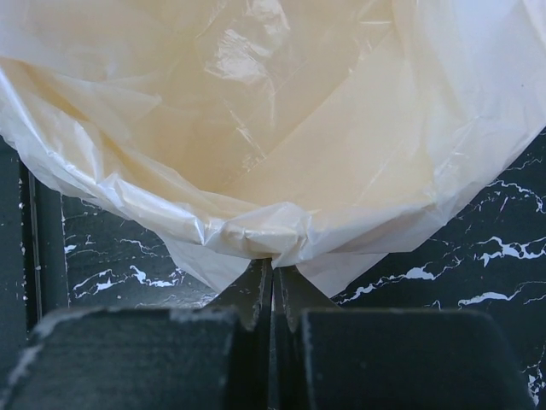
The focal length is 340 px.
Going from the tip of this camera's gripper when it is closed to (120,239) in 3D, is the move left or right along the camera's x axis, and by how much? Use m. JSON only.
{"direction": "left", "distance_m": 0.163}

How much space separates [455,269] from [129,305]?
0.33 meters

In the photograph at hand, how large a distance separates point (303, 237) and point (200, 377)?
0.287 ft

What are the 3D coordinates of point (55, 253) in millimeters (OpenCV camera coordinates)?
(-238, 48, 355)

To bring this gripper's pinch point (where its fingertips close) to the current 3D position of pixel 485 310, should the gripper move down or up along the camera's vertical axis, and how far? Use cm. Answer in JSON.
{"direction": "down", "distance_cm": 8.1}

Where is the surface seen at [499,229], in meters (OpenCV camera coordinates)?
(0.230, 0.021, 0.340)

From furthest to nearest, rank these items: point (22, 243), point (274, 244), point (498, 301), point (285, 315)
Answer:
point (22, 243) → point (498, 301) → point (274, 244) → point (285, 315)

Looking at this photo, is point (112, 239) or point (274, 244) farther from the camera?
point (112, 239)

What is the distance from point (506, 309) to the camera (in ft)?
1.06

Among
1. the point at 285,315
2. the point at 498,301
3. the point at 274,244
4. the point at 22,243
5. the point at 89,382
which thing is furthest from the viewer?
the point at 22,243

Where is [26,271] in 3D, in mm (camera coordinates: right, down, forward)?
(-265, 66, 349)

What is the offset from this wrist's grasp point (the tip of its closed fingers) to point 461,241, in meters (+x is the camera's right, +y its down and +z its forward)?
(0.191, 0.014, 0.190)

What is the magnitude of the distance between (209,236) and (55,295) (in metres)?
0.32

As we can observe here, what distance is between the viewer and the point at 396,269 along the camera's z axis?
1.102ft

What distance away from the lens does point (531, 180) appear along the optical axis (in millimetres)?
349

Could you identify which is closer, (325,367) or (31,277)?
(325,367)

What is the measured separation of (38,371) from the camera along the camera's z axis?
0.03m

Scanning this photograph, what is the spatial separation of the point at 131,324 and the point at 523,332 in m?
0.40

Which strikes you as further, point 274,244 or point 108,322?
point 274,244

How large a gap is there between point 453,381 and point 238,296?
6.3 cm

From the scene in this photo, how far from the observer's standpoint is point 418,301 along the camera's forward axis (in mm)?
329

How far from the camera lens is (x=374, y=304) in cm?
33.0

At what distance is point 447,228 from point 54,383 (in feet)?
1.21

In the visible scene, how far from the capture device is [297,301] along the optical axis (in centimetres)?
8.3

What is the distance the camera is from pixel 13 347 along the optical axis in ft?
1.09

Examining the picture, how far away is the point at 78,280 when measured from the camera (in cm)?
34.6

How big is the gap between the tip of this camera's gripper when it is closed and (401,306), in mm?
232
